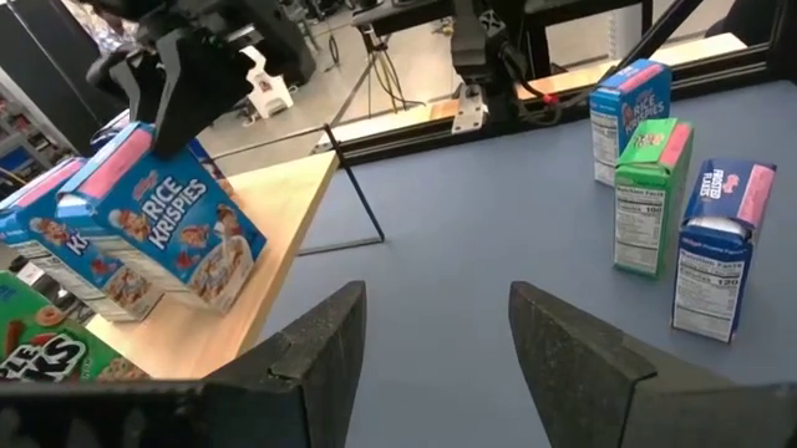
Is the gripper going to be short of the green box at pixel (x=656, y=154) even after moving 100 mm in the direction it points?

Yes

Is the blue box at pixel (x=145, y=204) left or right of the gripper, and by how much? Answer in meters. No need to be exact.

Maybe 0.18 m to the left.

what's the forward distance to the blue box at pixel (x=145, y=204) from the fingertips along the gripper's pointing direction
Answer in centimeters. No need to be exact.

Around 15 cm forward.

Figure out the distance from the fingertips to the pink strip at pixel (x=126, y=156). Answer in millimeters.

Something like 244 mm.

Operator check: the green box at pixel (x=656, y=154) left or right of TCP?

Hmm, right.

